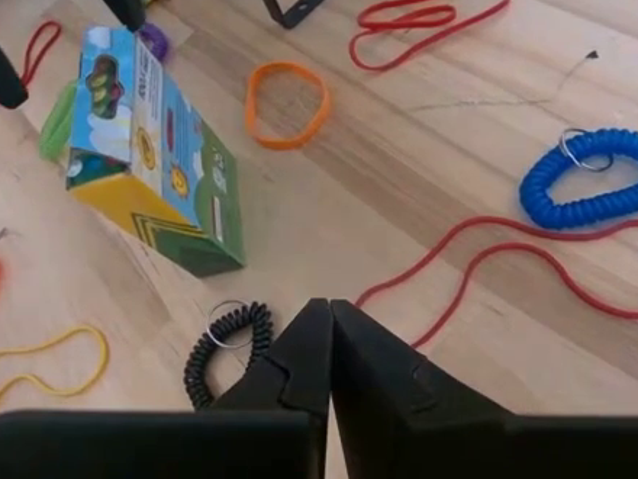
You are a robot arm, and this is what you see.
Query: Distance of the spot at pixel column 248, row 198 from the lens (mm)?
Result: It's 257 mm away.
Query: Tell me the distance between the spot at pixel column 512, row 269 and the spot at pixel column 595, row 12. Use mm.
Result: About 145 mm.
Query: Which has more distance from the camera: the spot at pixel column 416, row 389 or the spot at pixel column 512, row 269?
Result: That would be the spot at pixel column 512, row 269.
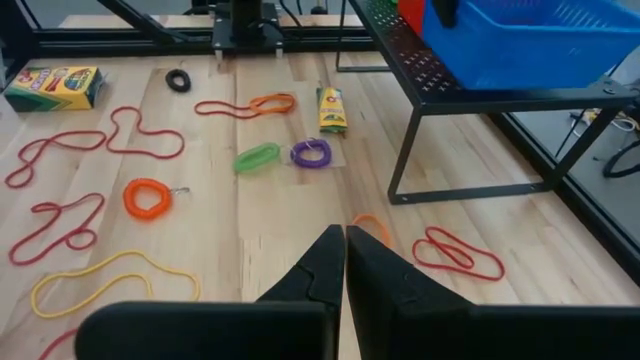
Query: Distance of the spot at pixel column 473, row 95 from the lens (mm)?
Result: It's 283 mm away.
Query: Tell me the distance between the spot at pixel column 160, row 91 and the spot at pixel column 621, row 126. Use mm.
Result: About 2661 mm.
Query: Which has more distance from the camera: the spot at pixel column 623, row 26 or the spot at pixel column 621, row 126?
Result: That would be the spot at pixel column 621, row 126.
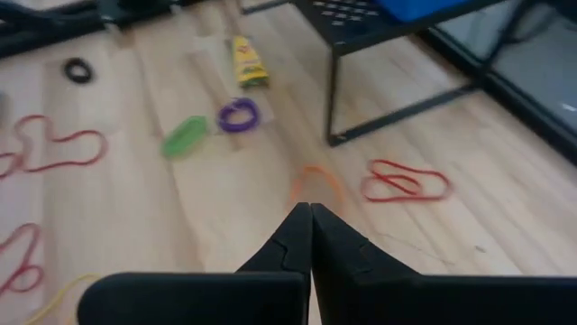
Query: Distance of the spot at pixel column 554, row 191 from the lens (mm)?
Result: It's 289 mm away.
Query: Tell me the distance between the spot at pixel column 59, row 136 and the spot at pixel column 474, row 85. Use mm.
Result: About 524 mm.
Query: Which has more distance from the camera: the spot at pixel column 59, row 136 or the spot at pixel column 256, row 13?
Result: That would be the spot at pixel column 256, row 13.
